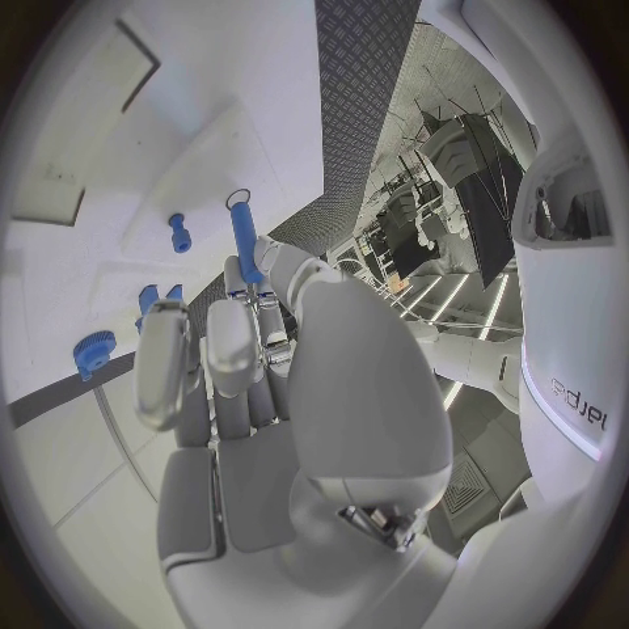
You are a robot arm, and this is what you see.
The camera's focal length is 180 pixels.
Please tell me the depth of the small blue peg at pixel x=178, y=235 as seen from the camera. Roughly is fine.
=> 9 centimeters
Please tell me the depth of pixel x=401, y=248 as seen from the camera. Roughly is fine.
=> 227 centimeters
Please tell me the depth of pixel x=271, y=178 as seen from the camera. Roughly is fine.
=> 14 centimeters
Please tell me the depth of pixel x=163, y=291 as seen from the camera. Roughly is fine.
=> 16 centimeters
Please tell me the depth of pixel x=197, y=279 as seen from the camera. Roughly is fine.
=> 20 centimeters
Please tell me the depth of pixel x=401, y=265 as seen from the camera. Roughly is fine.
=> 235 centimeters
